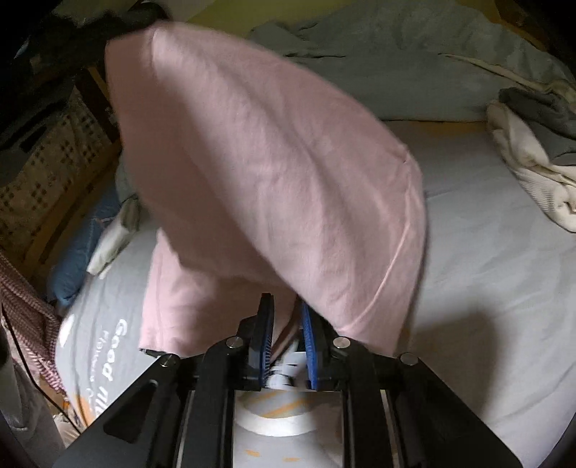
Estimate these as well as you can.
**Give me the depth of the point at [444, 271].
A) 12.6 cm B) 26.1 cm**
A

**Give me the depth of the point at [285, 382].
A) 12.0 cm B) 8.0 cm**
A

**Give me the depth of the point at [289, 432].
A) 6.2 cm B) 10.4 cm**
B

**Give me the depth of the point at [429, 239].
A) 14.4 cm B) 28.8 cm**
A

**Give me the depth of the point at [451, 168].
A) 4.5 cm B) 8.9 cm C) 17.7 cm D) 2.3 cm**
C

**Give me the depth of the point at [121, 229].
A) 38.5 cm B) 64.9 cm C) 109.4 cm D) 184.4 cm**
A

